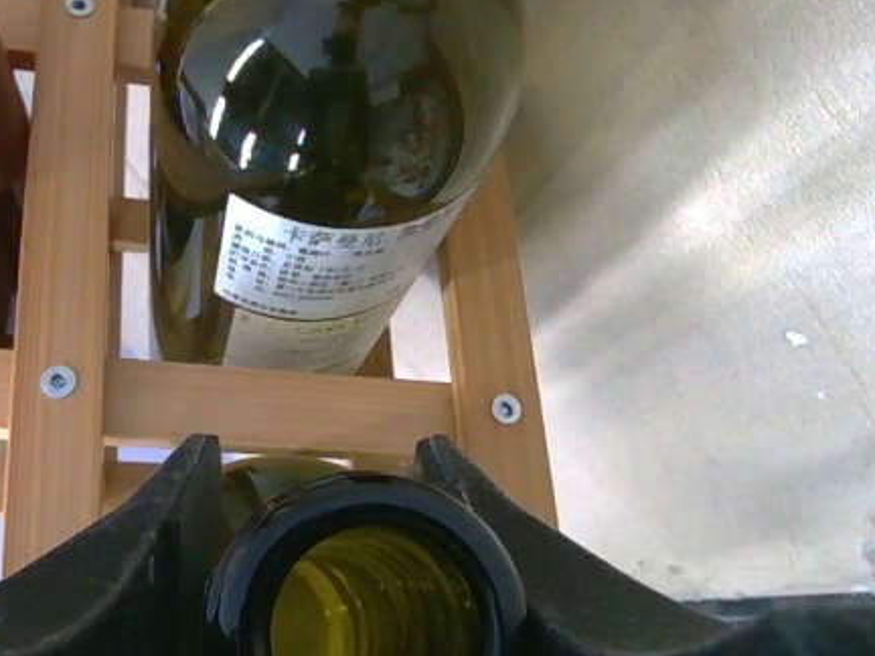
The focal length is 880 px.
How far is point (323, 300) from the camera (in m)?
0.193
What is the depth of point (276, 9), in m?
0.146
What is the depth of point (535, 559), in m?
0.092
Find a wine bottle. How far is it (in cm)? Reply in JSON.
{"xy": [337, 11], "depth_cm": 14.4}
